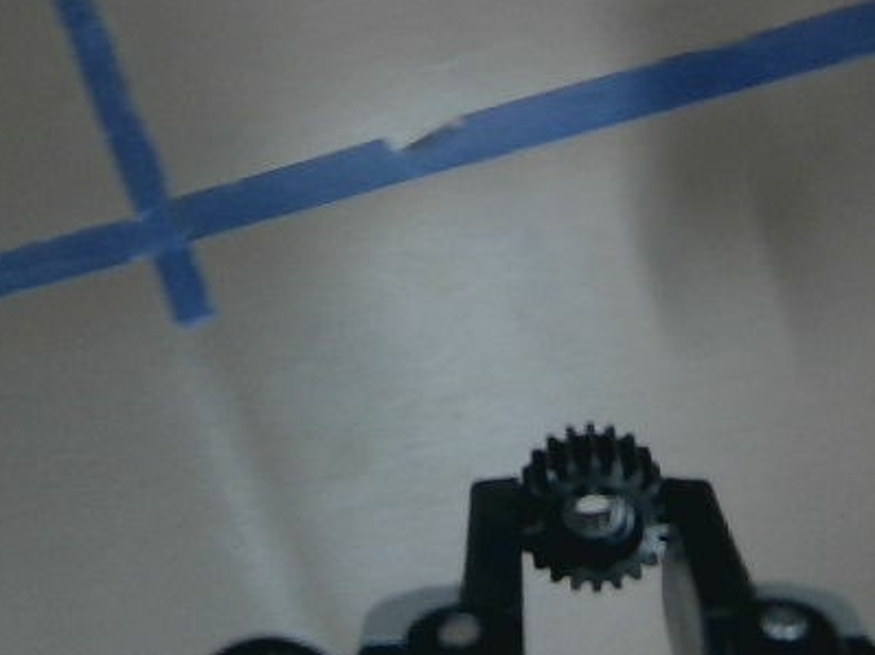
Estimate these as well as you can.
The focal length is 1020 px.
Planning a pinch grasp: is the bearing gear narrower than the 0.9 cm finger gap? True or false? false
